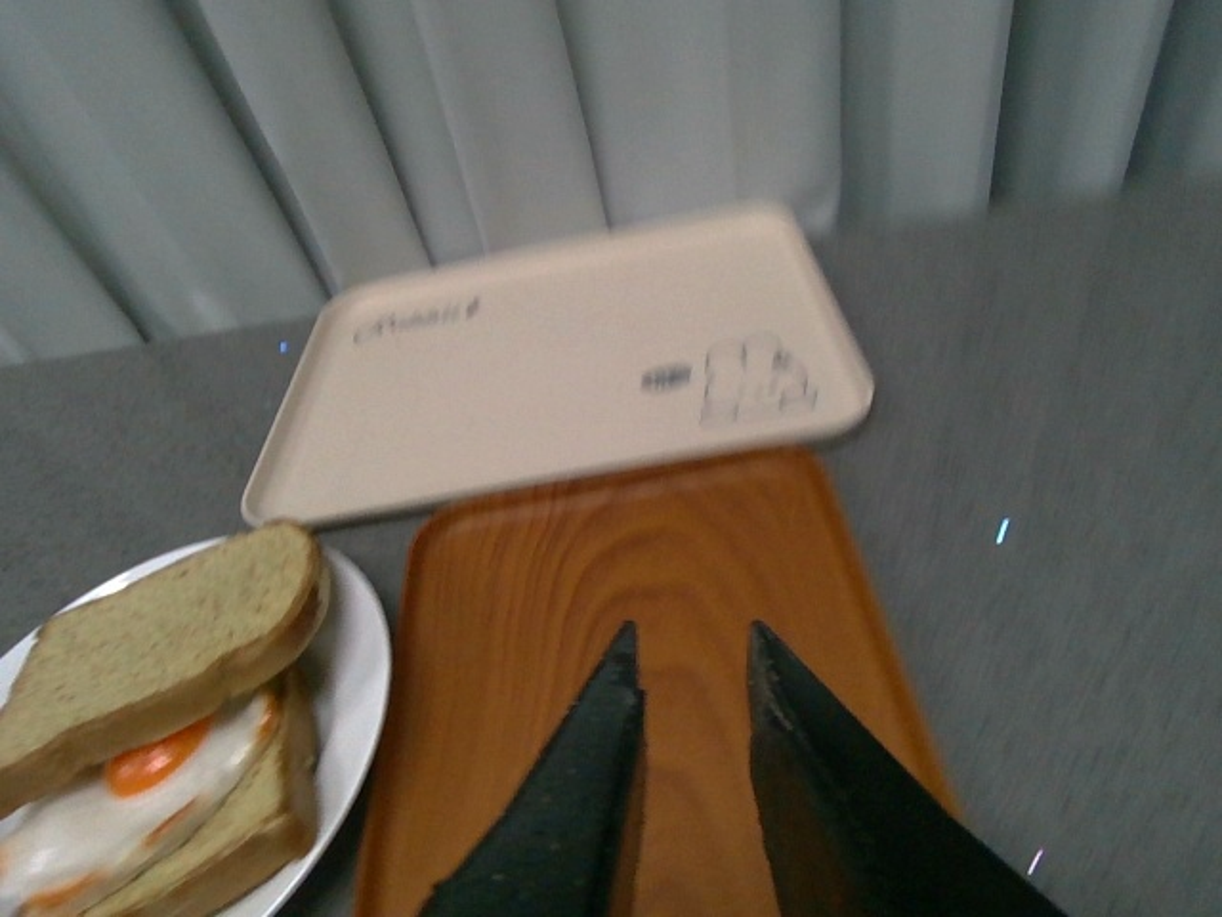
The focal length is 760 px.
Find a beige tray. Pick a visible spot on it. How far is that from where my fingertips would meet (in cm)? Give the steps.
Where the fingertips would meet: at (672, 637), depth ≈ 10.0 cm
Beige tray: at (669, 342), depth ≈ 51.0 cm
Ahead = object depth - fingertip depth = 51.0 - 10.0 = 41.0 cm
Right of the fingertips ≈ 3.0 cm
Down from the fingertips ≈ -10.5 cm
Distance = √(ahead² + right² + down²) = √(41.0² + 3.0² + (-10.5)²) = 42.4 cm
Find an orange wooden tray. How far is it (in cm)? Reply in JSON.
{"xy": [524, 581], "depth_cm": 38.6}
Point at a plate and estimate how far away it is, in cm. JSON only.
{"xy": [346, 660], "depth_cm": 34.2}
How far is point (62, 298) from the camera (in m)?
0.637
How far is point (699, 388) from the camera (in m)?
0.470
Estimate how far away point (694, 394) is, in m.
0.466
